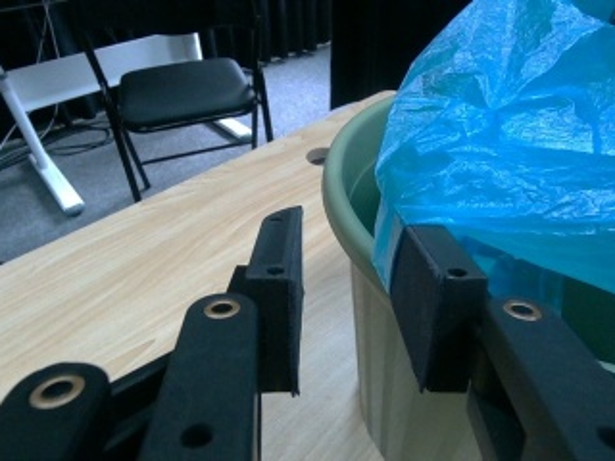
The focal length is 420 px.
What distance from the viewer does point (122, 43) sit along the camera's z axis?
5.480ft

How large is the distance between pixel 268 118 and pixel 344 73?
0.51 m

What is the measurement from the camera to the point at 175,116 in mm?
1102

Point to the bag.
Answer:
(554, 145)

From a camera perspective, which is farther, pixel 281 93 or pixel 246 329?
pixel 281 93

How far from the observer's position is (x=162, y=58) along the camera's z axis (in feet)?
5.88

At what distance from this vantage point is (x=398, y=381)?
0.640 ft

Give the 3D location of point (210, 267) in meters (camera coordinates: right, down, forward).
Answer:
(-0.097, 0.038, 0.420)

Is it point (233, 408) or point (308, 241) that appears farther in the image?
point (308, 241)

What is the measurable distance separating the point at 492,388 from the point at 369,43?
5.181 feet

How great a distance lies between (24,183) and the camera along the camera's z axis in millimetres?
1646

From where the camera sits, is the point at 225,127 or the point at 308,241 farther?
the point at 225,127

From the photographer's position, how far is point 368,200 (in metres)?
0.24

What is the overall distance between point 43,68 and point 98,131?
16.51 inches

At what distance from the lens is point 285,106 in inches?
82.30

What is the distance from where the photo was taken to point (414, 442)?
0.718ft

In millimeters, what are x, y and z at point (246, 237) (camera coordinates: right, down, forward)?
(-66, 7, 454)

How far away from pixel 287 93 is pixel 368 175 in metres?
2.09
